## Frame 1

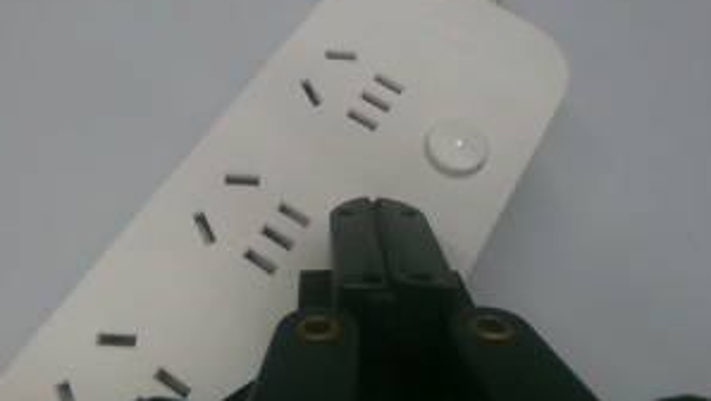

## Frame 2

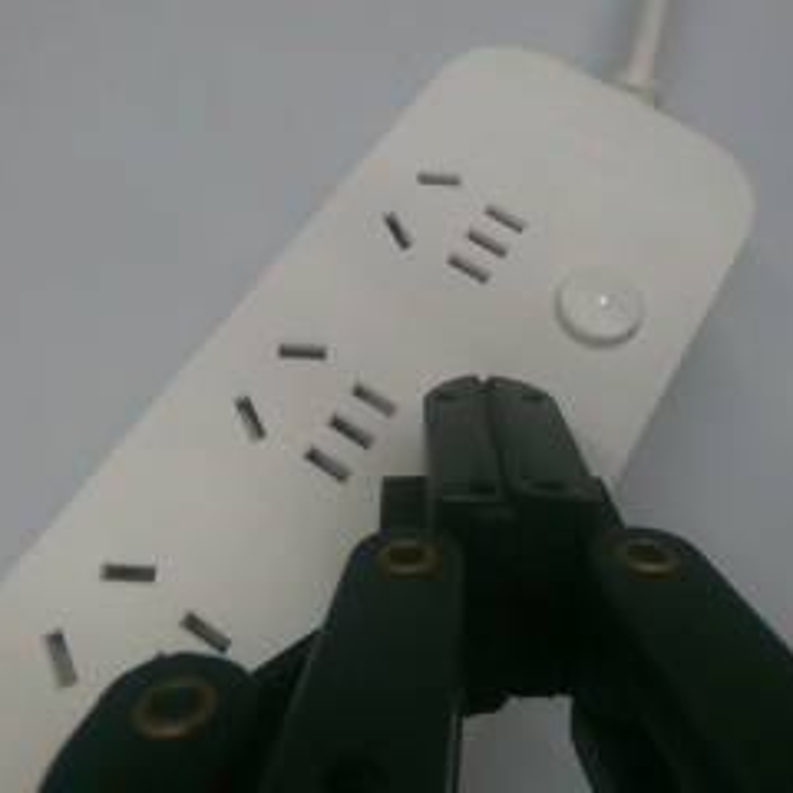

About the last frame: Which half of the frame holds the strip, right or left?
Left.
